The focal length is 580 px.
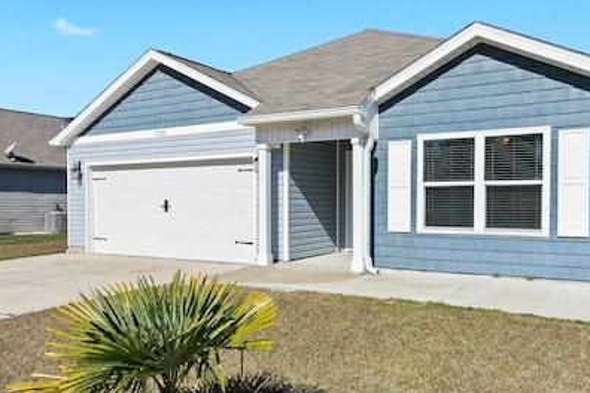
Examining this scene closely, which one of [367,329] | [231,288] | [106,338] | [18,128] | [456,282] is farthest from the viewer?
[18,128]

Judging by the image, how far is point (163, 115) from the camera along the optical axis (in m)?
13.2

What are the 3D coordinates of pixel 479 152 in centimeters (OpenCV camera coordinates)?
(298, -70, 997)

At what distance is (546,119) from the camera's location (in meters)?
9.60

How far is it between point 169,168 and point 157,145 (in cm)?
61

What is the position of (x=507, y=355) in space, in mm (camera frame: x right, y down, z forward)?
(1943, 1470, 5480)

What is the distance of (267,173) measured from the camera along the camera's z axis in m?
11.7

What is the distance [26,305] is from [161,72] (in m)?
7.09

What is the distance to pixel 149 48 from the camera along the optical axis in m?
13.0

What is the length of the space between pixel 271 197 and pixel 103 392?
920 cm

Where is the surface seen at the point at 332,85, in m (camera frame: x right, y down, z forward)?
(0.75, -2.26, 12.29)

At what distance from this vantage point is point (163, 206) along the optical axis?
43.7 feet

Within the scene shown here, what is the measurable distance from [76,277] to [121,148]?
14.6 feet

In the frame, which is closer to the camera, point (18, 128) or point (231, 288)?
point (231, 288)

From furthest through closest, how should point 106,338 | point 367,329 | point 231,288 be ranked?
point 367,329
point 231,288
point 106,338

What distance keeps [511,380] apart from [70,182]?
41.3 ft

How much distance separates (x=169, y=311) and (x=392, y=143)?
825cm

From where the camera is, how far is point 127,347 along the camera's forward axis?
257cm

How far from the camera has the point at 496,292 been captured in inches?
338

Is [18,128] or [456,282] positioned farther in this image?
[18,128]

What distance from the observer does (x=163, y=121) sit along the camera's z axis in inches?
518

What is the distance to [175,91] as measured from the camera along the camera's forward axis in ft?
42.7

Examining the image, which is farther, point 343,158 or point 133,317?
point 343,158
